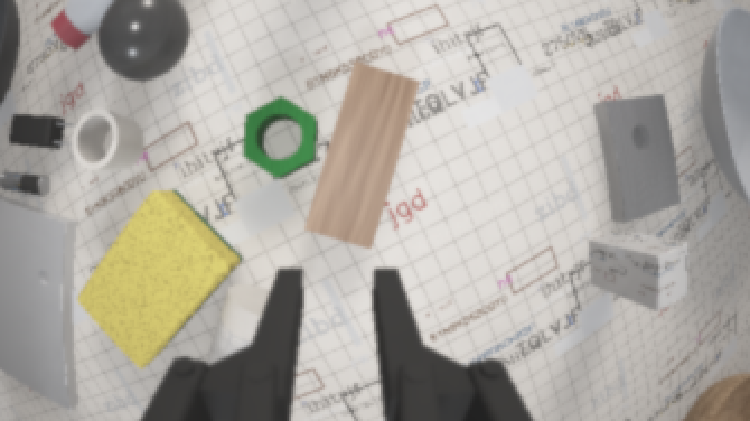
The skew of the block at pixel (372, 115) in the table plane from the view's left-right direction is 73 degrees.
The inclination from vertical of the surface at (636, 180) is 90 degrees.
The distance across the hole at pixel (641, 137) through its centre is 19 mm.
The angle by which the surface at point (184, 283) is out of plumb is 90 degrees.
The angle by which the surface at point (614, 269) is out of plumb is 0 degrees.
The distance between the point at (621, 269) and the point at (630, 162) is 75 mm.
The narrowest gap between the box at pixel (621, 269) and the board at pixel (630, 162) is 7 mm.
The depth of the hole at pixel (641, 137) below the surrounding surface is 7 mm.
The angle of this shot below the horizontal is 84 degrees.
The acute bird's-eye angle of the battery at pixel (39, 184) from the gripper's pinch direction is 6 degrees.
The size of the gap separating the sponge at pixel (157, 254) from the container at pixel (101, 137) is 31 mm.
